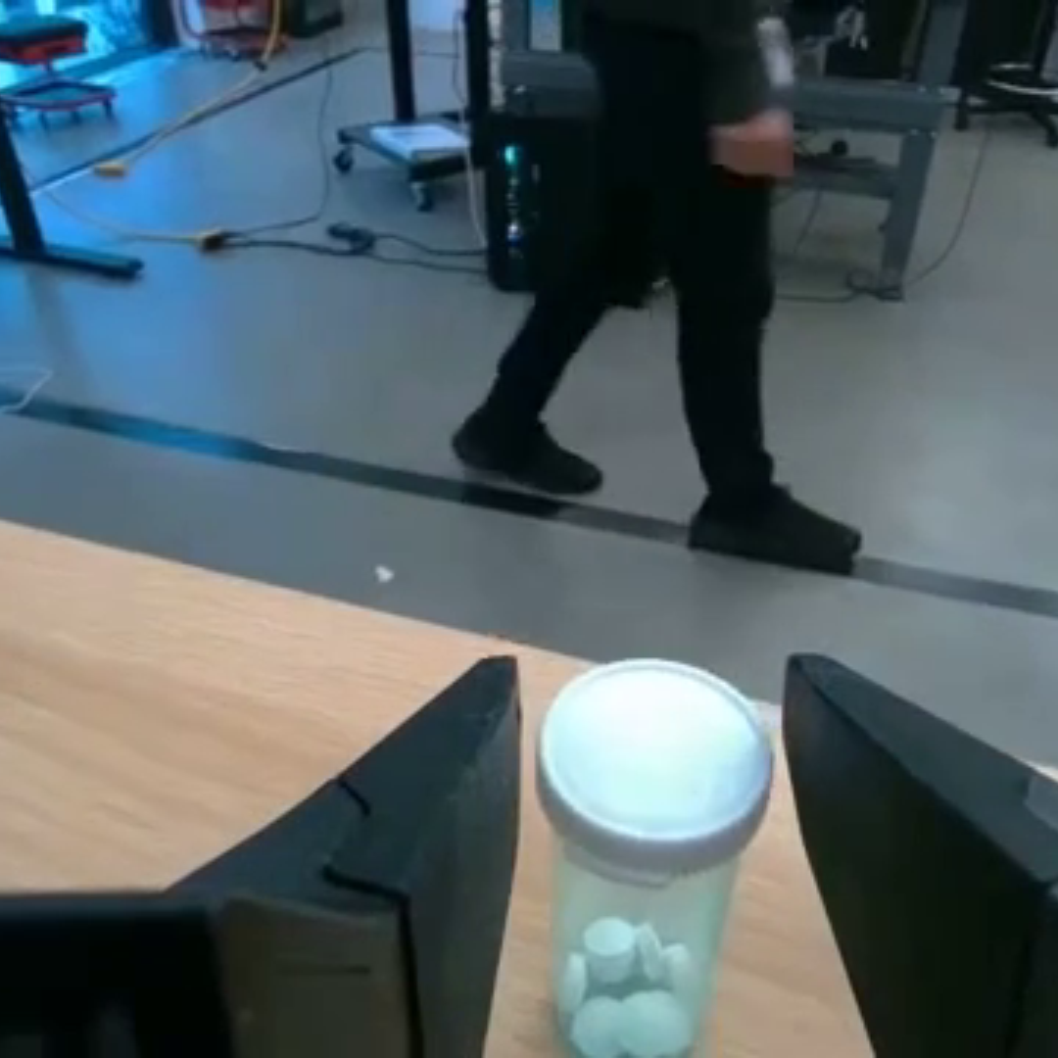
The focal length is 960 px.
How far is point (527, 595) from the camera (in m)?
1.712
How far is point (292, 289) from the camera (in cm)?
273.8
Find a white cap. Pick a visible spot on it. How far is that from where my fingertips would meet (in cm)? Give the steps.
Where the fingertips would meet: pixel (670, 690), depth ≈ 10.9 cm
White cap: pixel (653, 736), depth ≈ 10.5 cm
Ahead = object depth - fingertip depth = 10.5 - 10.9 = -0.4 cm
Right of the fingertips ≈ -0.2 cm
Down from the fingertips ≈ 0.4 cm
Straight-line distance = √(ahead² + right² + down²) = √((-0.4)² + (-0.2)² + 0.4²) = 0.6 cm
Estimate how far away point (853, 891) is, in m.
0.086
